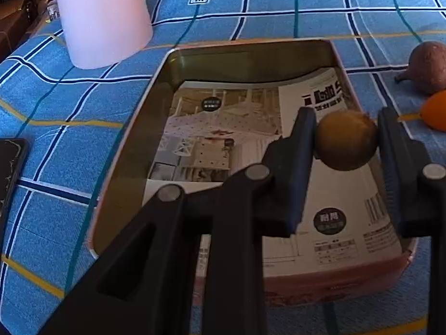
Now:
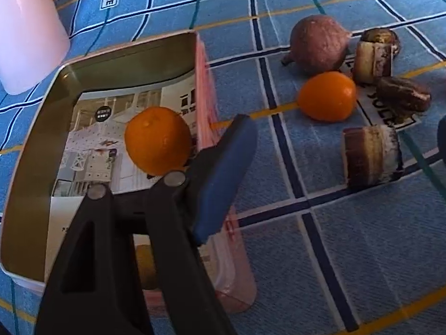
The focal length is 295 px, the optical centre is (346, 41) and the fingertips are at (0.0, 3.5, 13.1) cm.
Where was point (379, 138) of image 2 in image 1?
out of view
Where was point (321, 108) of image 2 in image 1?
[444, 118]
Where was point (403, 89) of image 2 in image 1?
out of view
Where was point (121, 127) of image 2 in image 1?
[236, 119]
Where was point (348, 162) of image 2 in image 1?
out of view
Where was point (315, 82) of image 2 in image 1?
[438, 97]
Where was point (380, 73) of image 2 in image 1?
out of view
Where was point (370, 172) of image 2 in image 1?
out of view
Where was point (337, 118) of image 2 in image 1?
out of view
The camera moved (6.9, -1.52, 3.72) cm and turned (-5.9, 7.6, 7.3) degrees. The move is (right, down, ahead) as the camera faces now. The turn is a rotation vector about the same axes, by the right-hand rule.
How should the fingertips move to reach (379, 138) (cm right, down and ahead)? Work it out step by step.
Match in image 1: out of view, so can't triangulate
Estimated depth ≈ 15.0 cm
Right of the camera ≈ 1.8 cm
Down from the camera ≈ 5.1 cm
Offset = (right, down, depth) − fingertips = (1.8, 5.1, 15.0) − (0.0, 3.5, 13.1) = (1.8, 1.6, 1.9) cm
Between the fingers? no
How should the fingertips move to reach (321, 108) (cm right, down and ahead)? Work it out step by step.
Match in image 1: (444, 118)
Lens distortion: too large to triangulate
Estimated depth ≈ 19.0 cm
Right of the camera = (x − centre x) × depth ÷ focal length = (321 − 346) × 19.0 ÷ 295 = -1.6 cm
Down from the camera = (y − centre y) × depth ÷ focal length = (108 − 41) × 19.0 ÷ 295 = 4.3 cm
Offset = (right, down, depth) − fingertips = (-1.6, 4.3, 19.0) − (0.0, 3.5, 13.1) = (-1.6, 0.8, 5.9) cm
Between the fingers? no
